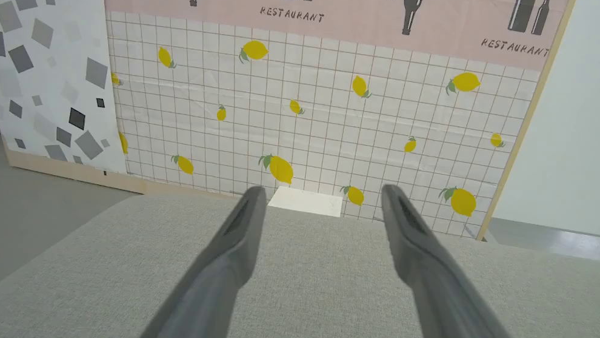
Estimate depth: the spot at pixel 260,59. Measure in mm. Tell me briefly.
The spot at pixel 260,59 sits 858mm from the camera.
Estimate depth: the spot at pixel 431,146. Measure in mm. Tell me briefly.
The spot at pixel 431,146 sits 861mm from the camera.
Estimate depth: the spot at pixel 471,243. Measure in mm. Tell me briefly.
The spot at pixel 471,243 sits 435mm from the camera.
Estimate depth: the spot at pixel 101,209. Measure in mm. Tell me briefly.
The spot at pixel 101,209 sits 1039mm from the camera.
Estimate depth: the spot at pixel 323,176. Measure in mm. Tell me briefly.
The spot at pixel 323,176 sits 963mm from the camera.
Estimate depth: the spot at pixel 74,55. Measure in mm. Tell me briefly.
The spot at pixel 74,55 sits 959mm from the camera.
